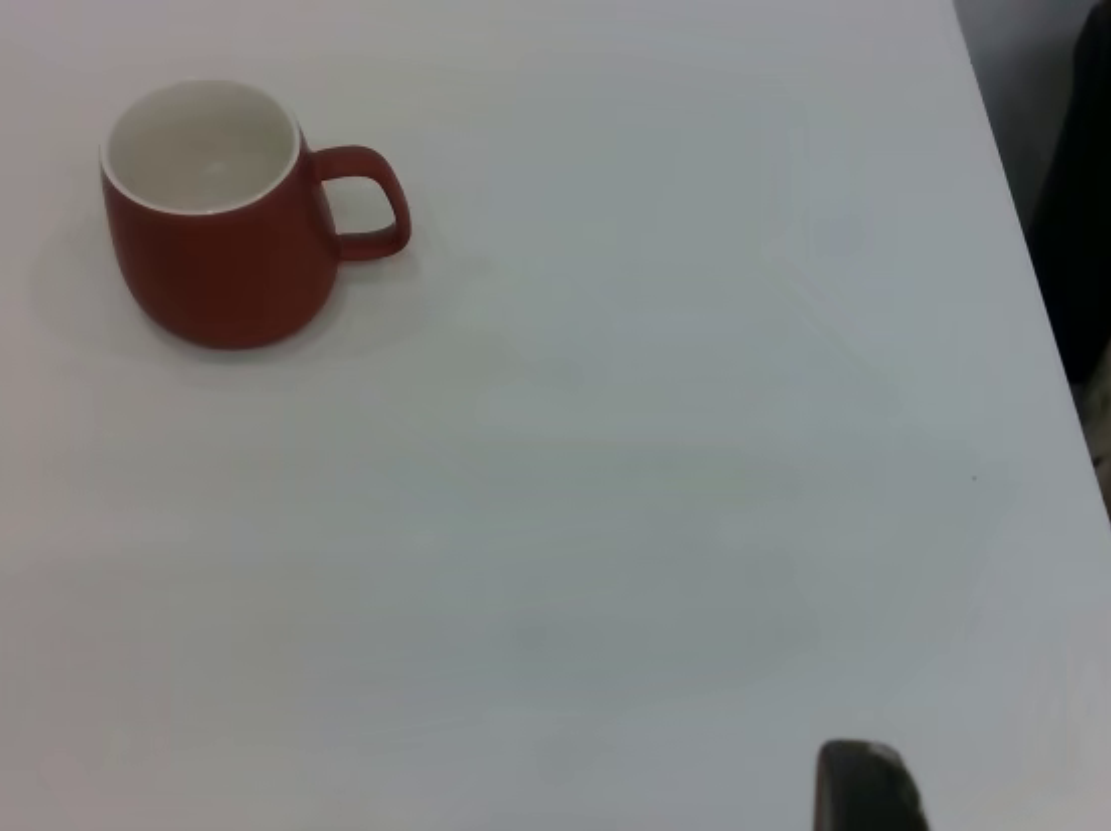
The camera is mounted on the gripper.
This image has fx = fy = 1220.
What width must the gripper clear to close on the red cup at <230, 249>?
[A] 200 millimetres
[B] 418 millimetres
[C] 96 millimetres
[C]
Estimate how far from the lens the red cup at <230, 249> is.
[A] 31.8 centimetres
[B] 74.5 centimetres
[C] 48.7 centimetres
[C]
